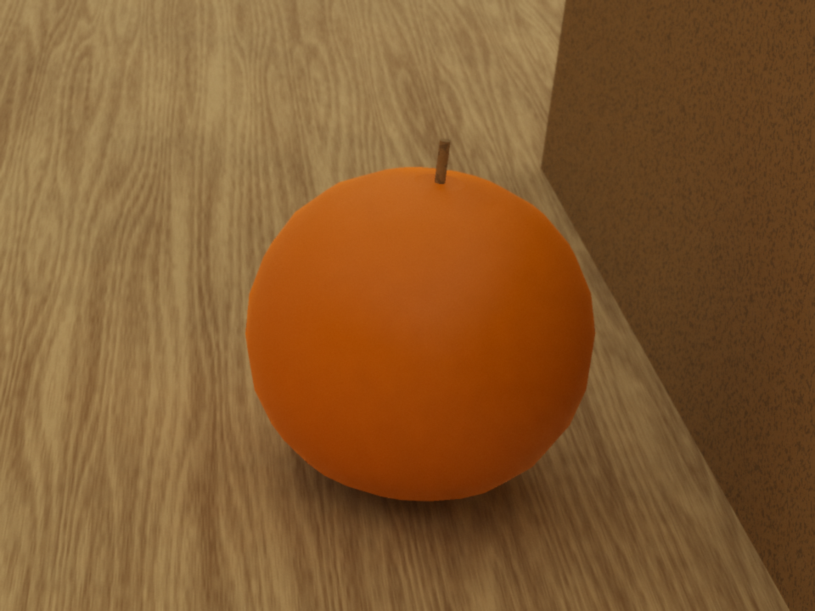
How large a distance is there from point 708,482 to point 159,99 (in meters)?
0.320

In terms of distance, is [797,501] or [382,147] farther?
[382,147]

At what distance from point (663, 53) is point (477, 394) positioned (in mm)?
179

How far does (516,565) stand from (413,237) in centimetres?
7.9

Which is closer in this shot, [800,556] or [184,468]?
[800,556]

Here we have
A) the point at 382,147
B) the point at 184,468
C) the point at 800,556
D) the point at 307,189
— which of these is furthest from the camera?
the point at 382,147

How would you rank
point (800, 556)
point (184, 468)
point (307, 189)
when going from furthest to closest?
point (307, 189) > point (184, 468) > point (800, 556)

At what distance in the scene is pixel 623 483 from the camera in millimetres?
545

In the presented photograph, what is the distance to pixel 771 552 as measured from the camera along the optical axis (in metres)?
0.509

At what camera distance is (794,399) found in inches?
19.68

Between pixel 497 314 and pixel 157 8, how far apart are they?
46.9 cm

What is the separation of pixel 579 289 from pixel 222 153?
0.270m

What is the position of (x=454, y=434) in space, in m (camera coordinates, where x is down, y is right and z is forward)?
(0.029, 0.010, 0.486)

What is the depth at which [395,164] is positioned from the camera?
760 millimetres

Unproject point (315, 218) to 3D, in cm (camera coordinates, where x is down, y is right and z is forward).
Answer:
(-2.0, -2.1, 50.1)

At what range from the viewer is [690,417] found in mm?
579

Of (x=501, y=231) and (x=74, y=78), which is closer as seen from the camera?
(x=501, y=231)

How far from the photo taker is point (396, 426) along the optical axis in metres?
0.485

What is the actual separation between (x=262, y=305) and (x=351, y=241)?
1.12 inches

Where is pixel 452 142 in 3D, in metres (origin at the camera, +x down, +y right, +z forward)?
(-0.059, 0.016, 0.792)

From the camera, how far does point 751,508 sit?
52.5 cm

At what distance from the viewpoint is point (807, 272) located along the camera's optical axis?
49.6 cm

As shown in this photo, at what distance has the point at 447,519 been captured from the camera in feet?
1.693
